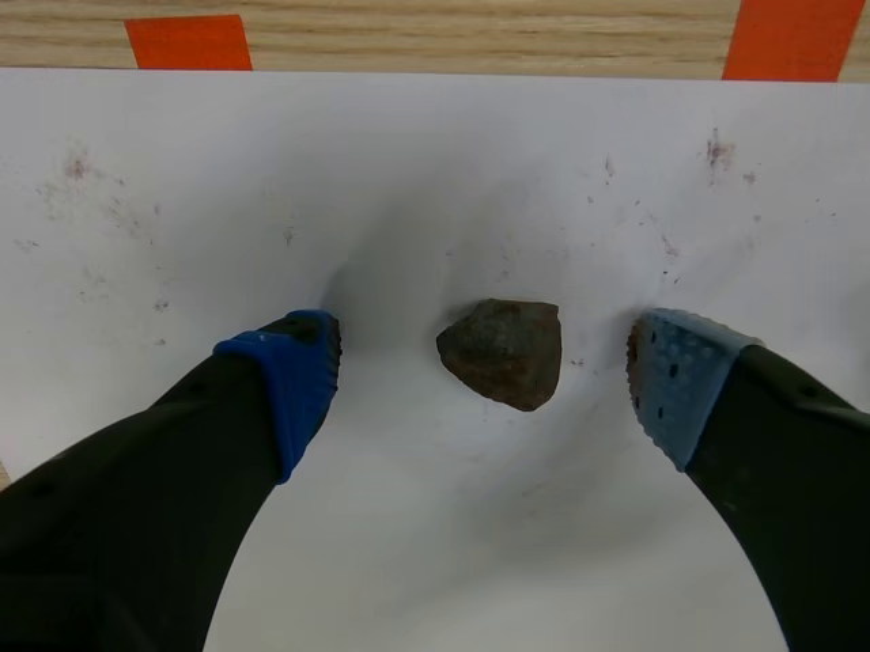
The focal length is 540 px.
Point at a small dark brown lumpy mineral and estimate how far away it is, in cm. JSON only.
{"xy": [502, 353], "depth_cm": 9.8}
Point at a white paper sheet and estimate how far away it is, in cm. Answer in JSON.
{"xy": [408, 165], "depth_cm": 10.1}
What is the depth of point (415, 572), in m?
0.158
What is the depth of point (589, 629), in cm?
17.2
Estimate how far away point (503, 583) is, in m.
0.161
